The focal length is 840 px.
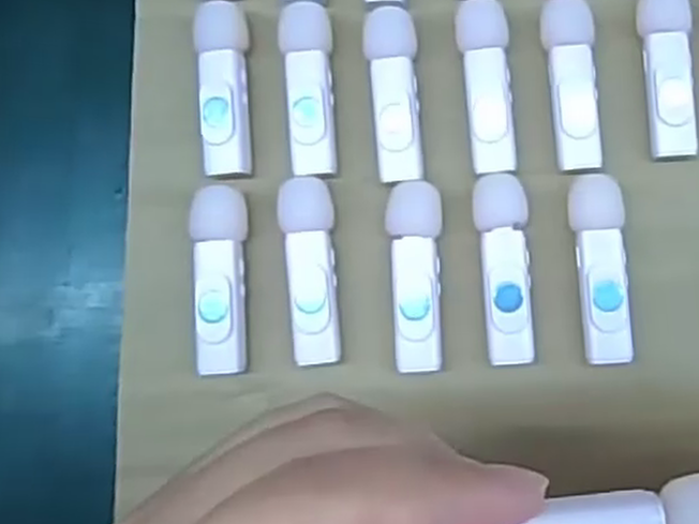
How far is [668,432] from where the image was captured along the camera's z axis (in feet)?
0.94

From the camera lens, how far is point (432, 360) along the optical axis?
29.1cm

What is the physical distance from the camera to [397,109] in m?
0.29

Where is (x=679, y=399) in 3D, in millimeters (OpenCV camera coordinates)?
(114, 48, 287)

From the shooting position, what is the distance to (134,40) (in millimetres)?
322

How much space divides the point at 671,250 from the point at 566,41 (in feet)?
0.28

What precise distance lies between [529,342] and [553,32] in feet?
0.37

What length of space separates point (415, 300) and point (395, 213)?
0.03m

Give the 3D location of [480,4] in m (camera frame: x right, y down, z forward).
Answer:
(0.048, -0.094, 0.296)

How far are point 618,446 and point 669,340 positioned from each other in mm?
41

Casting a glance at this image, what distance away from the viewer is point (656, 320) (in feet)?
0.96

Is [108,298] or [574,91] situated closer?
[574,91]

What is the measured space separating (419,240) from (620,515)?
14.9 cm

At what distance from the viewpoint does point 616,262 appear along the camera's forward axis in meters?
0.28

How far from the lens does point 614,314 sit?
0.917 feet

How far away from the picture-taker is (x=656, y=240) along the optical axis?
29.3 centimetres

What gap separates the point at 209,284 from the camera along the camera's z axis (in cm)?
29.8

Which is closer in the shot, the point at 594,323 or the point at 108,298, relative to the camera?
the point at 594,323

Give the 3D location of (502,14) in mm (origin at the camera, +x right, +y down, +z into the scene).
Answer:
(56, -90, 295)

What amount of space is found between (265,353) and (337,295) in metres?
0.03

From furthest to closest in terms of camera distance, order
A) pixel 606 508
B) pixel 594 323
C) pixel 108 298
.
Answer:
pixel 108 298 → pixel 594 323 → pixel 606 508

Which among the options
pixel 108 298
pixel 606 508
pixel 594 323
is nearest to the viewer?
pixel 606 508
